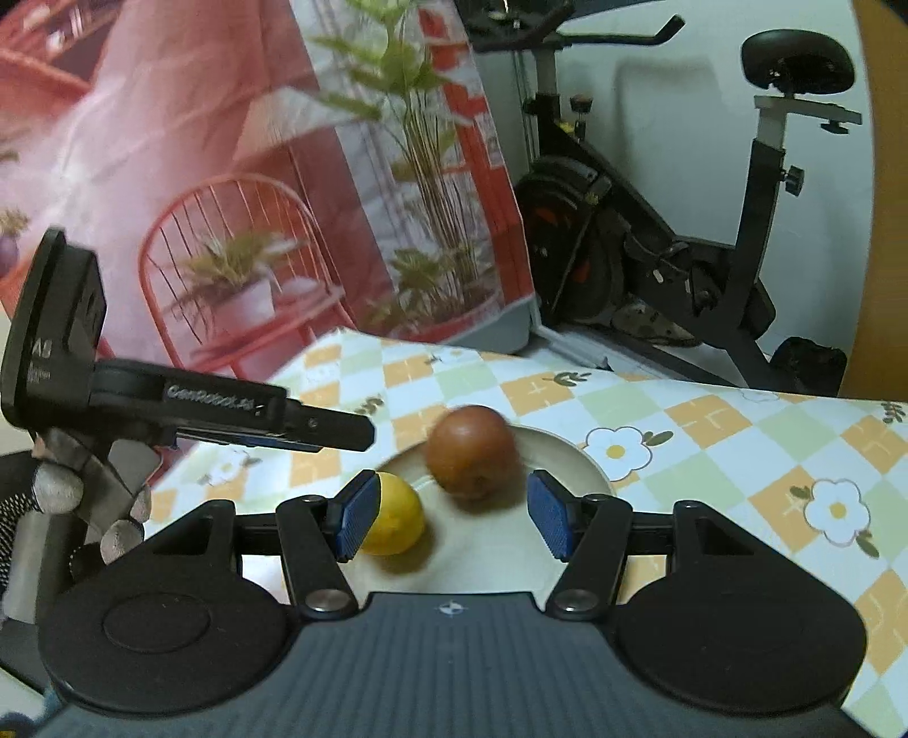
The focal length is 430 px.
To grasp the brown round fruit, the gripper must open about 59 millimetres.
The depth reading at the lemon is 245 millimetres.
